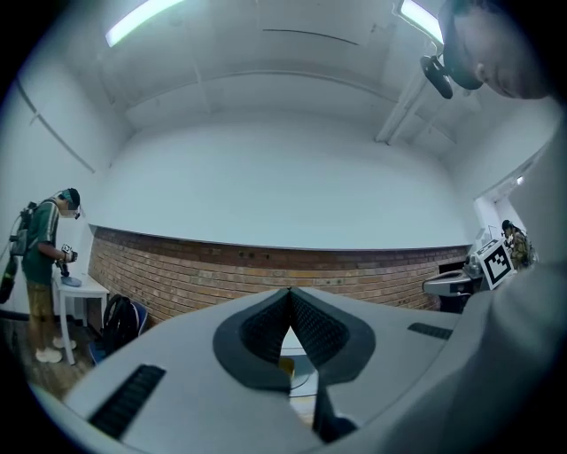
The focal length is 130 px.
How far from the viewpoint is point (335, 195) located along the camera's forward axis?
1022mm

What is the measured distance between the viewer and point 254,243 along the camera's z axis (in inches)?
33.67

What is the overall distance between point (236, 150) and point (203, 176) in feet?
1.285

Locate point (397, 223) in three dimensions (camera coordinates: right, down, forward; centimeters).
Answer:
(99.6, -1.2, 98.6)

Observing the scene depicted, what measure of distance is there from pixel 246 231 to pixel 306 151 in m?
0.926

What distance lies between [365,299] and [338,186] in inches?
37.09

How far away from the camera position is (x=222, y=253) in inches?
37.21

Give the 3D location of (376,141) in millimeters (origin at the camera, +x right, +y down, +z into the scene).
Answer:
(1173, -1085, 1365)

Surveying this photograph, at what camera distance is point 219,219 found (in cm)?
89.0

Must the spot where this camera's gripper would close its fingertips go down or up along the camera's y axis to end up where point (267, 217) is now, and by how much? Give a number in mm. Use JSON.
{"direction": "up", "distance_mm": 106}

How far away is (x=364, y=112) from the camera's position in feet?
4.216

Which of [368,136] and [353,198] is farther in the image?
[368,136]

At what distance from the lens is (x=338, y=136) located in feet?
4.269

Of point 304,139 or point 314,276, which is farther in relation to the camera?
point 304,139

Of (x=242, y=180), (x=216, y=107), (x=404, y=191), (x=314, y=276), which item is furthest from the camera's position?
(x=216, y=107)

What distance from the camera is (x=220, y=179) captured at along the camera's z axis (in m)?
0.998

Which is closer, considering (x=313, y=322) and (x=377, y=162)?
(x=313, y=322)

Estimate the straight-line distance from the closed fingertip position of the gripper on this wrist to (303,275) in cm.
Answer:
88.5

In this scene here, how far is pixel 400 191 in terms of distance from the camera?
1117mm

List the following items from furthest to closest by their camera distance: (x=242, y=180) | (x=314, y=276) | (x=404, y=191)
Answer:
(x=404, y=191)
(x=242, y=180)
(x=314, y=276)

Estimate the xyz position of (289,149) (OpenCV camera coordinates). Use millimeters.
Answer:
(37, -712, 1154)

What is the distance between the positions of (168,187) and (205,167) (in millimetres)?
390

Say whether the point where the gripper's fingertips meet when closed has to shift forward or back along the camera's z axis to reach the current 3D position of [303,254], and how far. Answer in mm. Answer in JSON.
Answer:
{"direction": "forward", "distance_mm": 870}

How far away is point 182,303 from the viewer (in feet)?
2.577

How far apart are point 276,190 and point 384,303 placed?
4.216ft

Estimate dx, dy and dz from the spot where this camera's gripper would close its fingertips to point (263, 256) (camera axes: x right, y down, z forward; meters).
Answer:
(-0.167, 0.178, 0.848)

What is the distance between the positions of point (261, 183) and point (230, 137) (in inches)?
27.60
